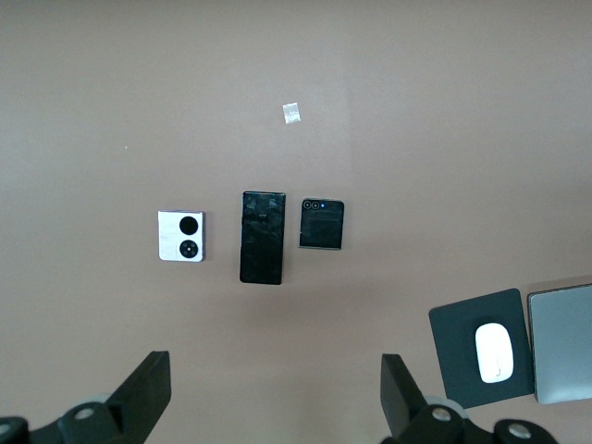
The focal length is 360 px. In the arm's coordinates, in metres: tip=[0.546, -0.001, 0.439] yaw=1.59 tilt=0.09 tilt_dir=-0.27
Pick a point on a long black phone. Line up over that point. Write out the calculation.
Long black phone: at (263, 238)
Spot straight below the gripper: (299, 215)
Gap right in the picture ≈ -0.063 m
Gap up in the picture ≈ -0.036 m
Picture right, in the arm's axes = (cos(yaw), sin(yaw)) = (cos(1.59), sin(1.59)) = (-0.019, 1.000)
Picture up, in the arm's axes = (-sin(yaw), cos(yaw)) = (-1.000, -0.019)
Move = gap right × picture right + gap up × picture up = -0.063 × (-0.019, 1.000) + (-0.036) × (-1.000, -0.019) = (0.037, -0.062) m
Goal = tip + move = (0.546, -0.001) + (0.037, -0.062) = (0.583, -0.063) m
Distance to move = √(0.037² + (-0.062)²) = 0.072 m
Lined up before moving (within 0.02 m)? 0.072 ≥ 0.02, so no
